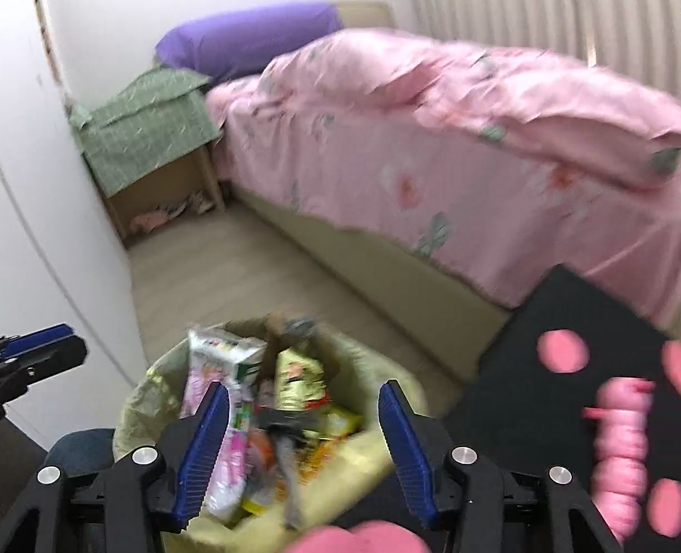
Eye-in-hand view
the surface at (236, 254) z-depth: 138.2 centimeters
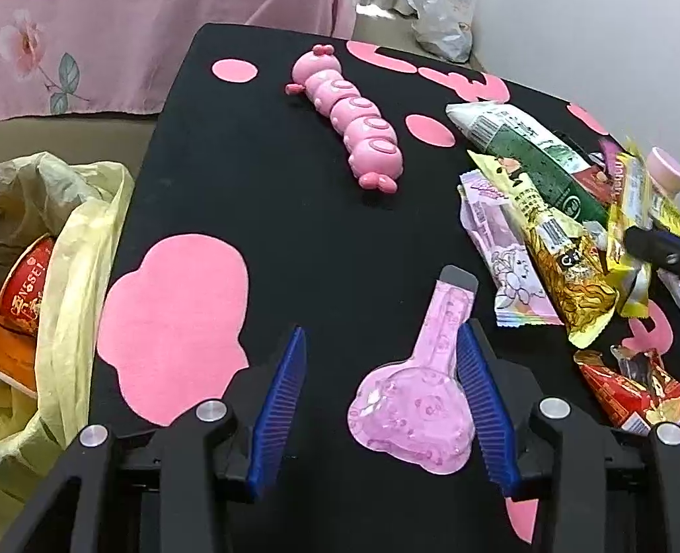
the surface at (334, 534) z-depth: 11.9 centimeters
